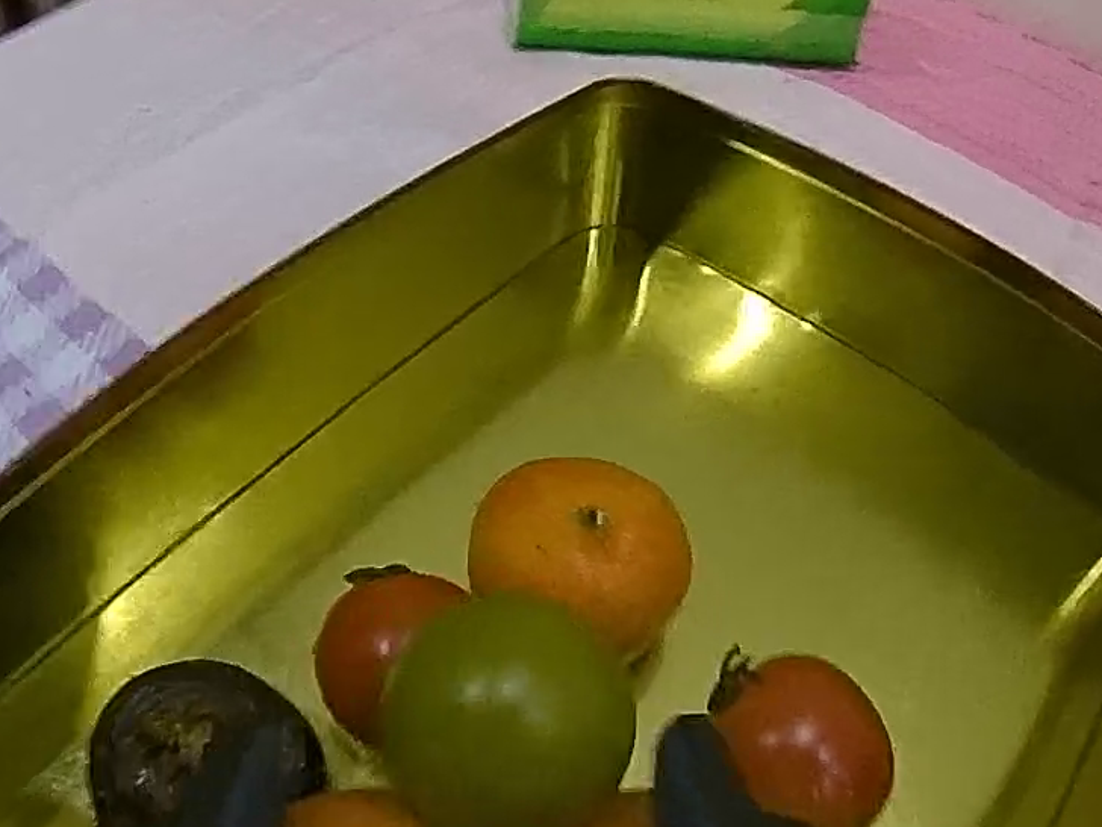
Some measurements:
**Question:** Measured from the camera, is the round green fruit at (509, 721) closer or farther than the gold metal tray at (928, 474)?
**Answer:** closer

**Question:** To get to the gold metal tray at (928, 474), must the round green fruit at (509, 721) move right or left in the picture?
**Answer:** right

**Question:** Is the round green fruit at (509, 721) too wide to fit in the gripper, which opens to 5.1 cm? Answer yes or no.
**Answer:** No.

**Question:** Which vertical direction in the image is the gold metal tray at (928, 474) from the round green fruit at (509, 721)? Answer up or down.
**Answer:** up

